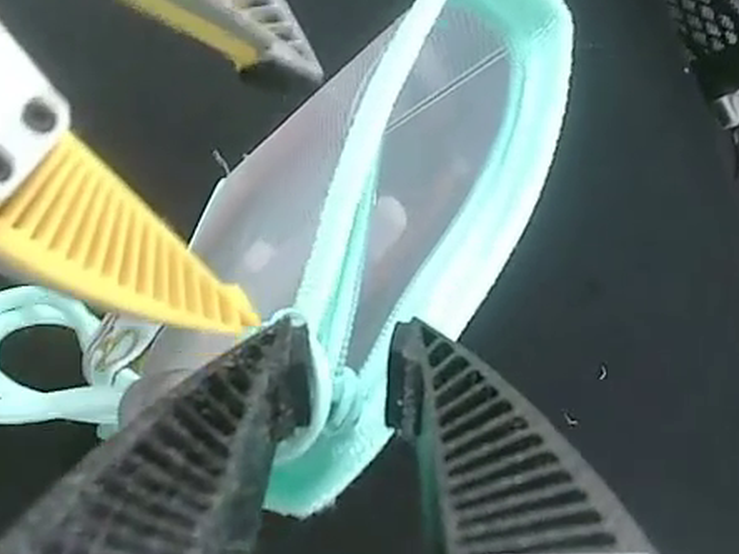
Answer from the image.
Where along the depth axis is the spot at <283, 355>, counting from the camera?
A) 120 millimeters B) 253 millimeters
A) 120 millimeters
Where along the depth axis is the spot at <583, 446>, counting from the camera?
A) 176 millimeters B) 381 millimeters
B) 381 millimeters
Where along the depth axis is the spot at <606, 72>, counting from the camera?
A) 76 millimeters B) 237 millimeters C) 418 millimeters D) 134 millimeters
C) 418 millimeters
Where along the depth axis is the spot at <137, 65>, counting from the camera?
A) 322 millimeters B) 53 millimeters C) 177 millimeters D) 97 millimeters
A) 322 millimeters
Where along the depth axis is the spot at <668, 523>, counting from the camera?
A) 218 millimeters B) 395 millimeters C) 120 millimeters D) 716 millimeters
B) 395 millimeters
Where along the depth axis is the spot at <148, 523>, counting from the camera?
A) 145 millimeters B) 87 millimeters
B) 87 millimeters
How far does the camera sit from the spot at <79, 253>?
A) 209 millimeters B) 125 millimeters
B) 125 millimeters
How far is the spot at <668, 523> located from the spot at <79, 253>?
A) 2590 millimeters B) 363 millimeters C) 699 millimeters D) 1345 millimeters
B) 363 millimeters
